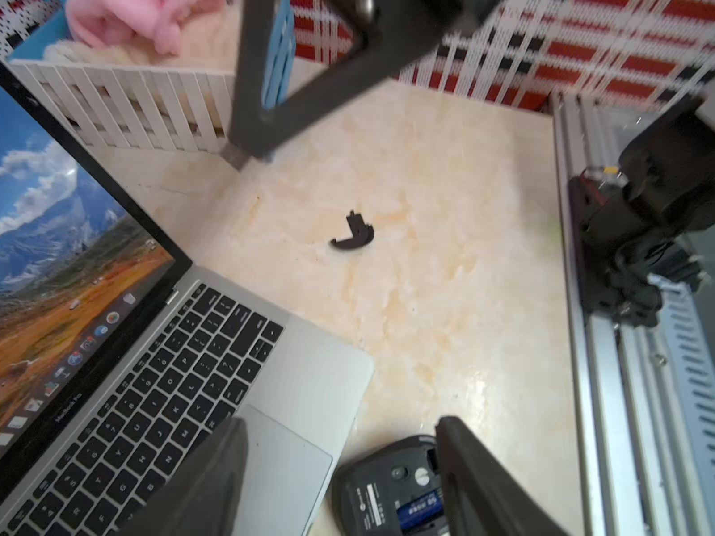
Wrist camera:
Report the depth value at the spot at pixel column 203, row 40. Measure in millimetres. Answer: It's about 380 mm away.
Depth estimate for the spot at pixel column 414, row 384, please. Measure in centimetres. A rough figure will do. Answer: I'd say 28 cm.
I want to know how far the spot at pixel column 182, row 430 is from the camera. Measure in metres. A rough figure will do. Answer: Maybe 0.24 m.
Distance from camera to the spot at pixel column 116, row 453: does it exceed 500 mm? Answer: no
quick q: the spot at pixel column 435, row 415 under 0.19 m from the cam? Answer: no
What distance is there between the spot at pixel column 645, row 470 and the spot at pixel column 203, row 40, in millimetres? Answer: About 631 mm apart.
